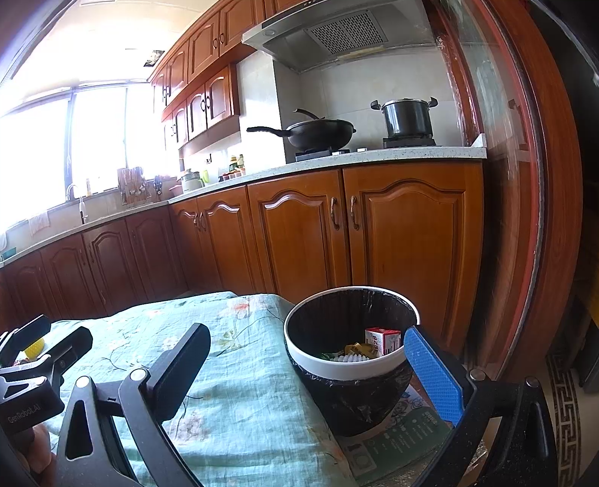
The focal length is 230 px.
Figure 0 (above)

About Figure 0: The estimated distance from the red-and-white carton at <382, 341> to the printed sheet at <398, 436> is 20.8 centimetres.
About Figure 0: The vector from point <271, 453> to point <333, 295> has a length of 29.0 centimetres.
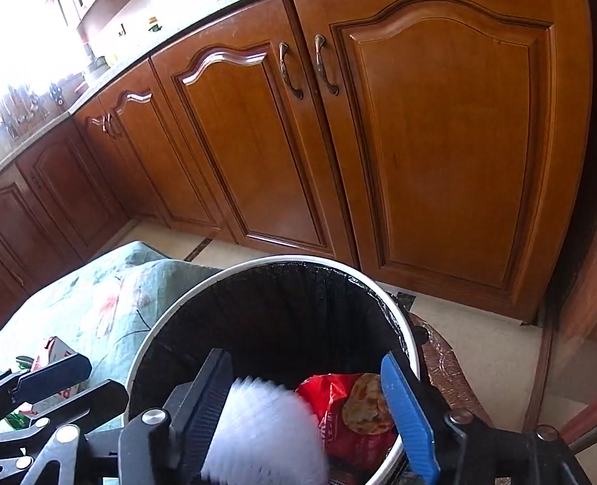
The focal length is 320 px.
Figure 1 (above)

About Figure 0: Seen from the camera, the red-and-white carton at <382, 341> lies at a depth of 31.4 centimetres.
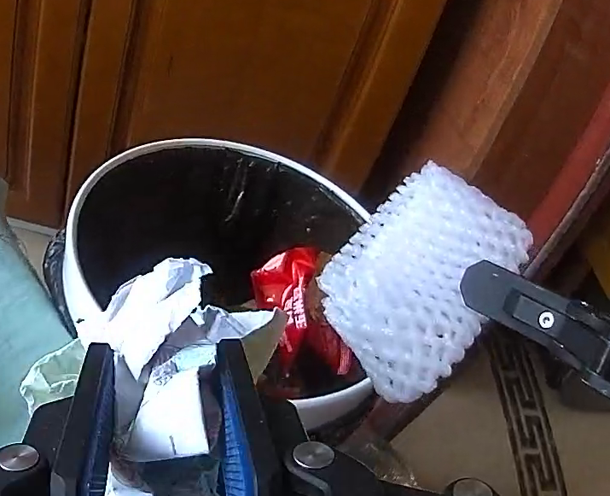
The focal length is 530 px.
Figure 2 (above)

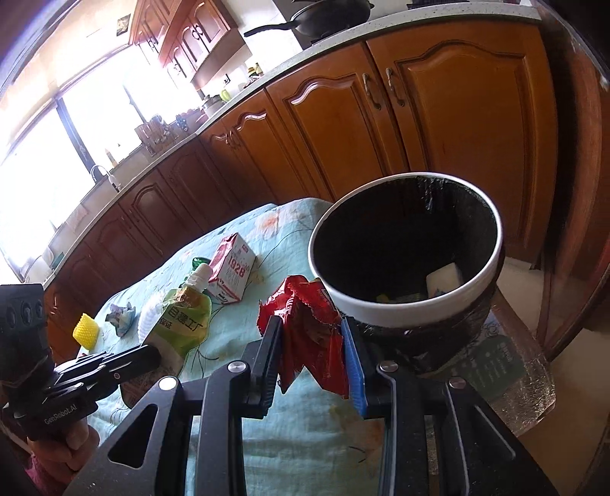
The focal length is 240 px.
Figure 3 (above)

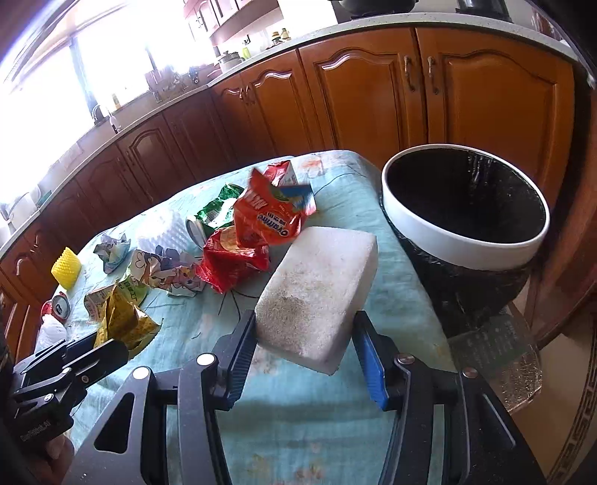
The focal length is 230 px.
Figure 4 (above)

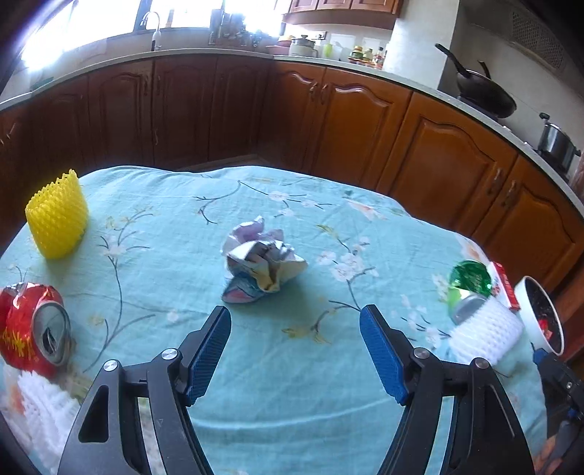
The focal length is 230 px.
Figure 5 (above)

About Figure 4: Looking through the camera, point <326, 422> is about 10.4 centimetres away.
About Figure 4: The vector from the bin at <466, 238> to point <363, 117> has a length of 69.1 centimetres.
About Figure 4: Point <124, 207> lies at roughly 111.3 centimetres from the camera.
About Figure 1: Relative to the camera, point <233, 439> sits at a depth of 14.7 centimetres.
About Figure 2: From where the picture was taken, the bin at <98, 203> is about 28.8 centimetres away.
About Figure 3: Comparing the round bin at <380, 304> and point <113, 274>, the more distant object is point <113, 274>.
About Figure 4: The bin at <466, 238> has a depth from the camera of 13.7 centimetres.
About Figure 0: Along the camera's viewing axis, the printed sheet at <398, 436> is 28.3 centimetres out.
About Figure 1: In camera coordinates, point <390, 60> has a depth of 40.0 centimetres.
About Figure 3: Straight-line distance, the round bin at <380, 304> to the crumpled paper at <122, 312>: 47.8 centimetres.
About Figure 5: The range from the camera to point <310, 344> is 18.0 centimetres.
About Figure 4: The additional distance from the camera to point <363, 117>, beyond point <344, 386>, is 53.5 centimetres.
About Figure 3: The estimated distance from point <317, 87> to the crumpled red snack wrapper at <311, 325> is 72.0 centimetres.
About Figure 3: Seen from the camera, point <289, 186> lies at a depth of 110.3 centimetres.
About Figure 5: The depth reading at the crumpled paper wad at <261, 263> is 17.6 centimetres.
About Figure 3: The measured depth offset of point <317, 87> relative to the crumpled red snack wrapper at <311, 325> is 45.1 centimetres.
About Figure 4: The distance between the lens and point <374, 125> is 64.7 centimetres.
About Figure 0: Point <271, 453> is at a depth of 14.3 centimetres.
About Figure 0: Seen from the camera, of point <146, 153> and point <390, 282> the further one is point <146, 153>.
